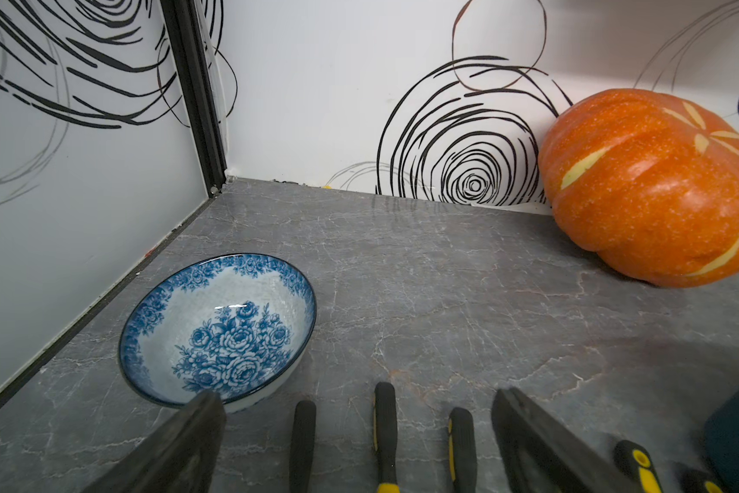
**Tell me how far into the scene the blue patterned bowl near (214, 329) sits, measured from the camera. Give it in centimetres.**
22.8 cm.

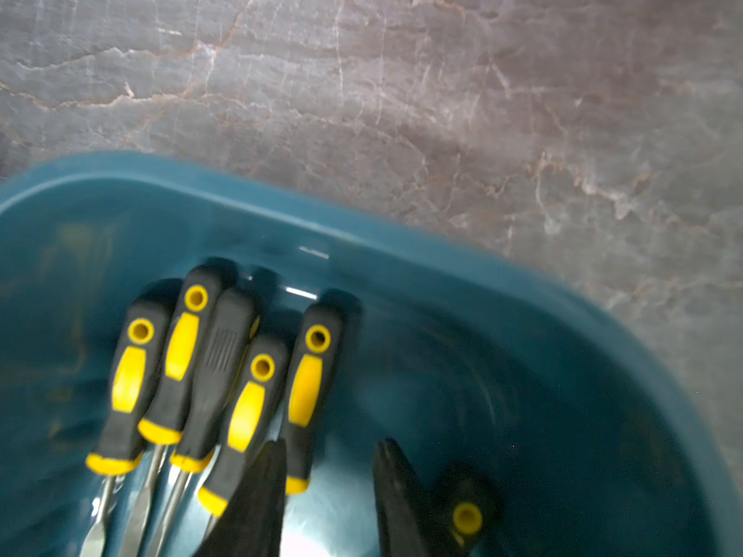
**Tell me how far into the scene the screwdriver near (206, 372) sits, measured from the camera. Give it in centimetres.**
10.7 cm.

